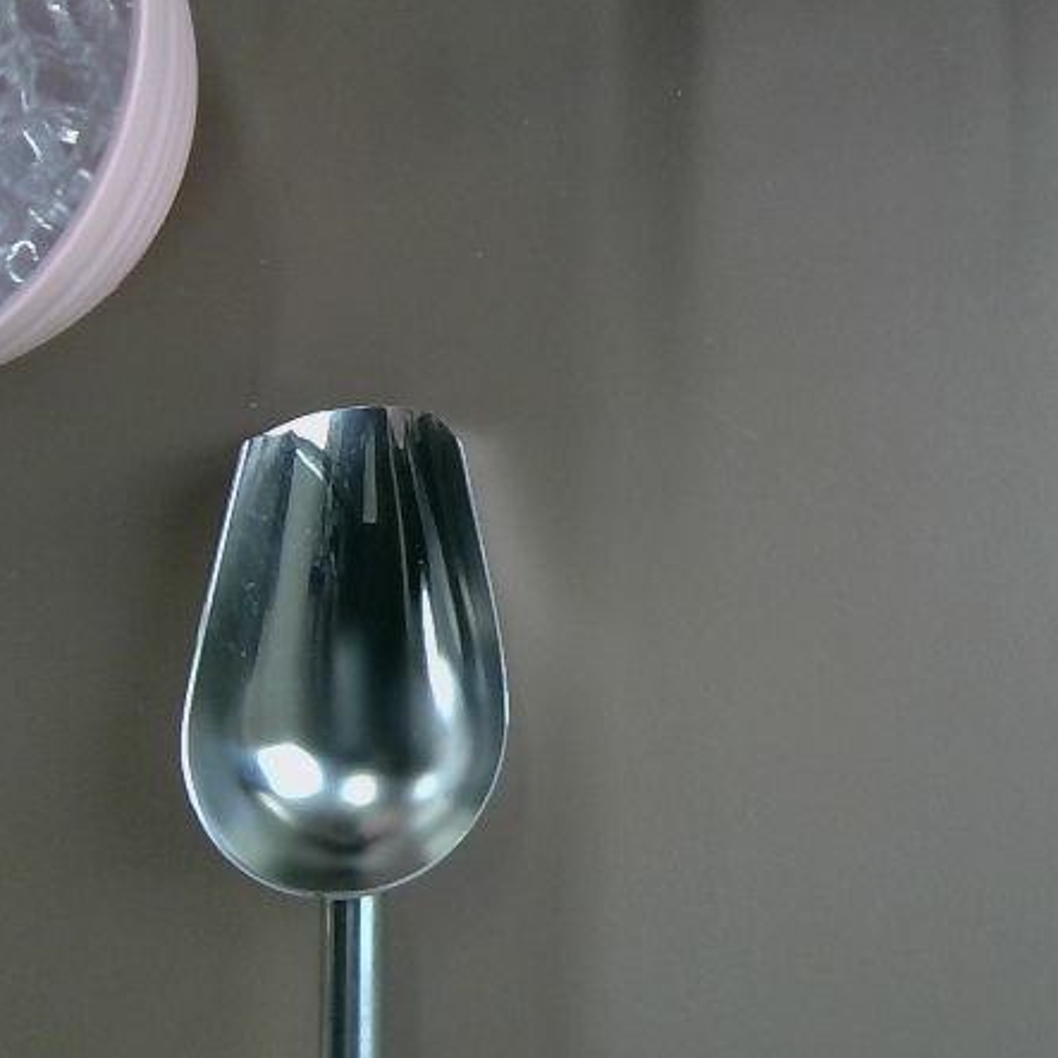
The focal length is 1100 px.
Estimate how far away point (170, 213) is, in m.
0.36
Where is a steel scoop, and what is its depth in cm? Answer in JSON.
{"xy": [347, 657], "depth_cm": 33.6}
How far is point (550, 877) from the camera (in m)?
0.36
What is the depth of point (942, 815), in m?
0.36
